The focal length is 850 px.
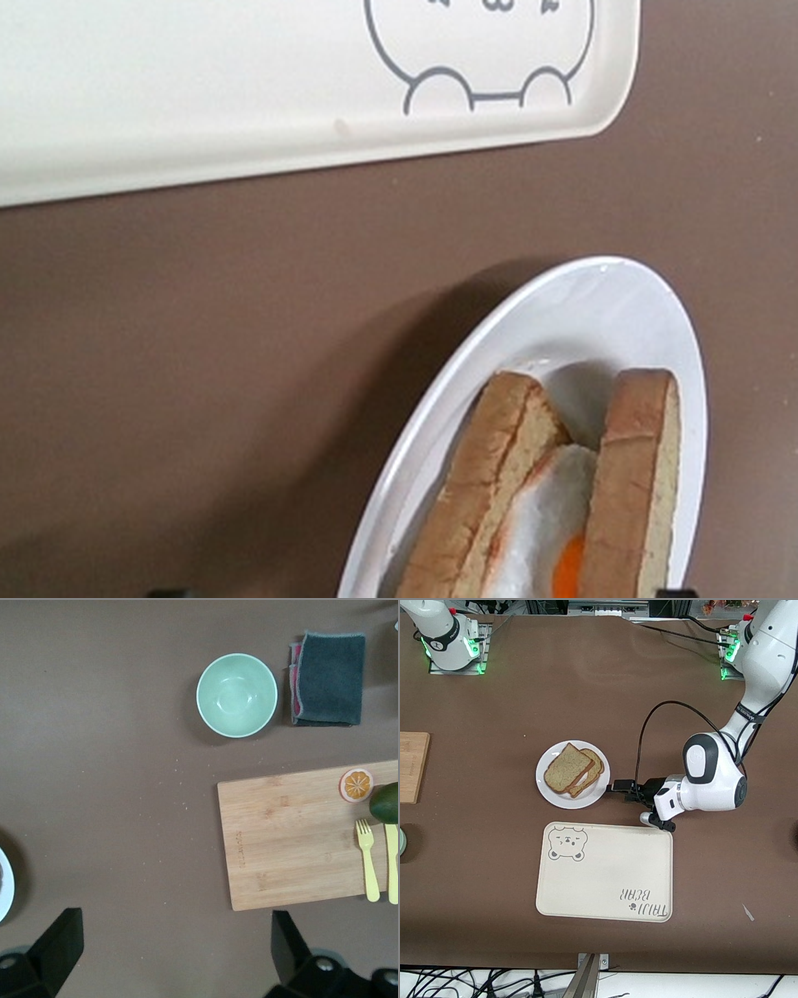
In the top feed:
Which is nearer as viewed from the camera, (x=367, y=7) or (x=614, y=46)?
(x=367, y=7)

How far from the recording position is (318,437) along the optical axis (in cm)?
24.4

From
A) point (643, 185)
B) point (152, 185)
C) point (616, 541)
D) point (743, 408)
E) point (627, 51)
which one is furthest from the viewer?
point (743, 408)

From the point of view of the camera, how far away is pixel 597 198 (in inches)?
13.14

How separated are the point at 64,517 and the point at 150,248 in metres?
0.062

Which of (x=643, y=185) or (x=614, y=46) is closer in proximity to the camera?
(x=614, y=46)

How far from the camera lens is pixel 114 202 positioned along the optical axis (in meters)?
0.189

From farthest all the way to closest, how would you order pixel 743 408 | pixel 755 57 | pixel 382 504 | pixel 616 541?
pixel 743 408, pixel 755 57, pixel 616 541, pixel 382 504

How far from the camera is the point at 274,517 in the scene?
237 mm

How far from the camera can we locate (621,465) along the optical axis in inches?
10.34

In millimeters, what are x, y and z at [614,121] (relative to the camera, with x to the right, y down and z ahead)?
(87, -71, 334)

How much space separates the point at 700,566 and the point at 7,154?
44.4 cm

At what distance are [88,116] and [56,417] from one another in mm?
64

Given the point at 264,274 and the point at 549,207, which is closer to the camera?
the point at 264,274

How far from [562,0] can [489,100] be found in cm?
5.2

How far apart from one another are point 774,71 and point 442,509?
1.077ft

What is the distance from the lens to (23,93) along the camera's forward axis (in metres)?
0.170

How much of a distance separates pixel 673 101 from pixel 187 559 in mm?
277

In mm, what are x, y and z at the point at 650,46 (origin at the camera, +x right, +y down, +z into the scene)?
(105, -105, 346)

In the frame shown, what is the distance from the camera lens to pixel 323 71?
0.221 metres

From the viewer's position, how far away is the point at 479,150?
27.6cm

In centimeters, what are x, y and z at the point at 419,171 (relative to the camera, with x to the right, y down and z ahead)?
(0.7, -3.8, 25.7)

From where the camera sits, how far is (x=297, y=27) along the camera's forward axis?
0.213 meters
